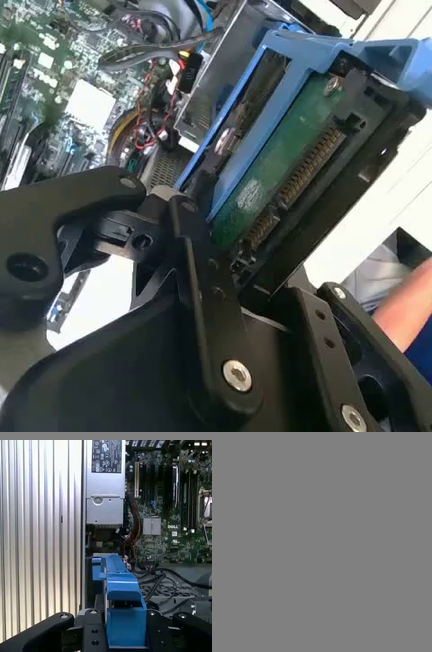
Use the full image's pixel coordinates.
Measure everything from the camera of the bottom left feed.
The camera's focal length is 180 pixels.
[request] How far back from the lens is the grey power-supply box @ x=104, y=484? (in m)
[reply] 0.294 meters.
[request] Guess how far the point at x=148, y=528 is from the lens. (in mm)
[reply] 439 millimeters.
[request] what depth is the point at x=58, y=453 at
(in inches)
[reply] 17.8 inches.
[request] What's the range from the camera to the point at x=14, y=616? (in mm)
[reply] 451 millimeters.
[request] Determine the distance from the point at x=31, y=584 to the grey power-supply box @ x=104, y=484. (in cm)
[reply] 32.4 centimeters.
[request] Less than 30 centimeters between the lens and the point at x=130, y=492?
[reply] Nope.
